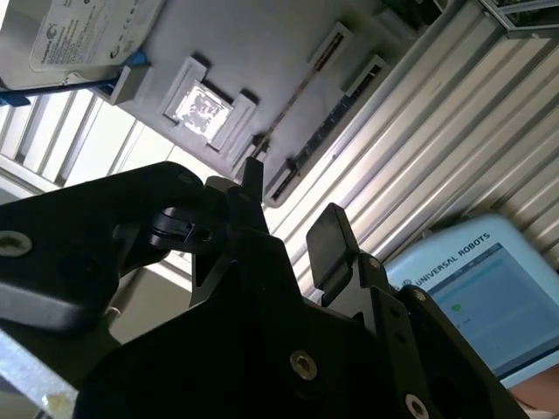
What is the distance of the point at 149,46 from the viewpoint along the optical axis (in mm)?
272

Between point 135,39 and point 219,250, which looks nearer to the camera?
point 219,250

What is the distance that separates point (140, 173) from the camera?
0.10m

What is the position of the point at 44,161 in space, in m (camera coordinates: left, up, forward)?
(0.224, 0.045, 0.327)

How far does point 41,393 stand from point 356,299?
77 mm

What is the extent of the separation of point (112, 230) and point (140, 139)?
260mm

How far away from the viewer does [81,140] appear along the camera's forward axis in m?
0.32

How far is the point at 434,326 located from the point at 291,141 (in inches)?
8.91

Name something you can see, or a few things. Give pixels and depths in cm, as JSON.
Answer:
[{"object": "ram", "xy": [303, 85], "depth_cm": 28.2}]

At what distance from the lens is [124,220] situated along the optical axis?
8.3 cm

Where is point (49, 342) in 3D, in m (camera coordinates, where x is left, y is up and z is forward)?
(0.041, -0.024, 0.062)

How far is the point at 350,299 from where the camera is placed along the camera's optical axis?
105mm

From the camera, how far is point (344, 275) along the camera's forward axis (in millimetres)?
121

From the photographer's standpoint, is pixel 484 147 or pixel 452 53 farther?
pixel 484 147

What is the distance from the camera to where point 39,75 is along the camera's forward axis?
0.18m

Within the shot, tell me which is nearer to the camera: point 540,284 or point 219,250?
point 219,250

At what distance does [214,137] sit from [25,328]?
0.25m

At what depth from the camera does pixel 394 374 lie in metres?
0.07
